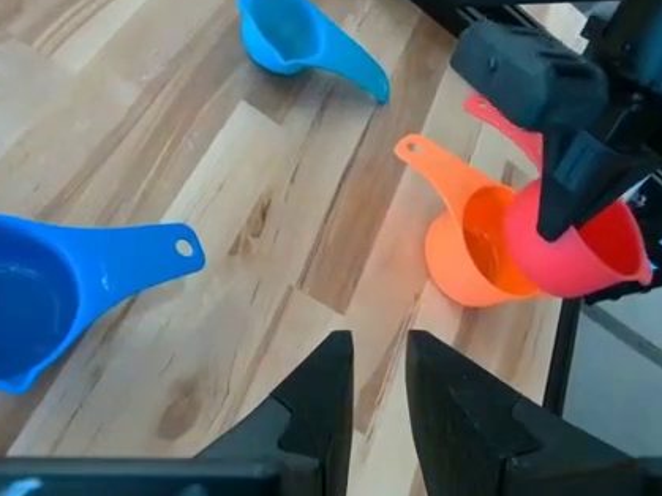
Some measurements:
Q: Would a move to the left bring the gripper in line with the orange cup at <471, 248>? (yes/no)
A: no
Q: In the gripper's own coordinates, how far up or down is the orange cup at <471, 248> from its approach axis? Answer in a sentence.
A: It's 5.6 centimeters down.
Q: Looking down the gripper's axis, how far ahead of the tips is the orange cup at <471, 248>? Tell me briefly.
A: 24.6 centimeters forward.
